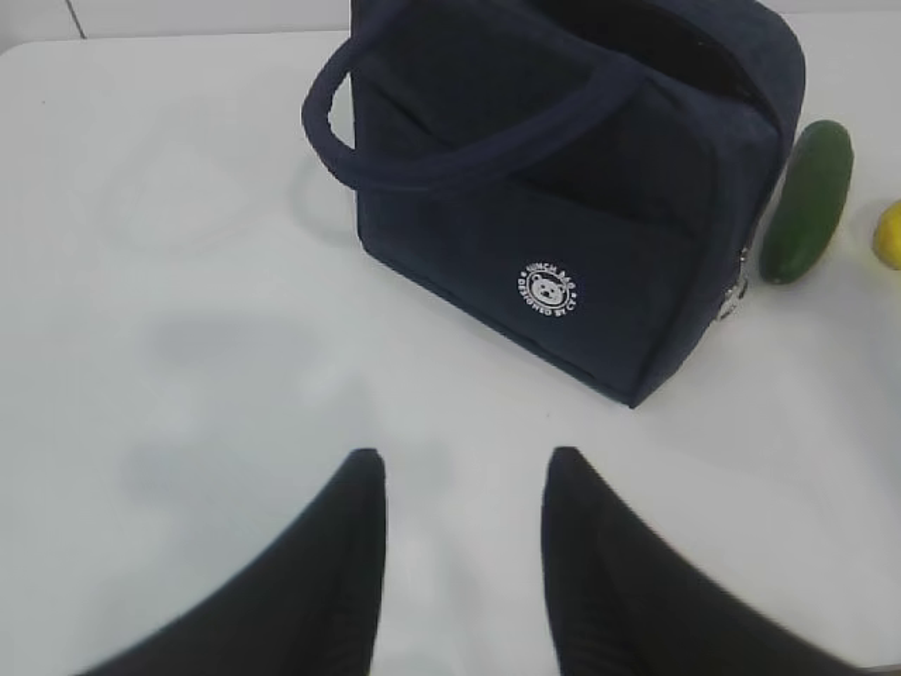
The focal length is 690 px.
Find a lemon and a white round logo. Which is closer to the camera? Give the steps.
Lemon: pixel (887, 240), depth ~ 44.5 cm
White round logo: pixel (545, 288), depth ~ 36.0 cm
Compare the depths: 36.0 < 44.5
Closer: white round logo
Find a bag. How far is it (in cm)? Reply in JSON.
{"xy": [565, 165], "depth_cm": 30.5}
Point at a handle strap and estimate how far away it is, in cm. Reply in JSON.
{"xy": [465, 168], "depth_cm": 26.1}
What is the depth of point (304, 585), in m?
0.08
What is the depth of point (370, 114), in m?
0.38
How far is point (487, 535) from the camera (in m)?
0.35
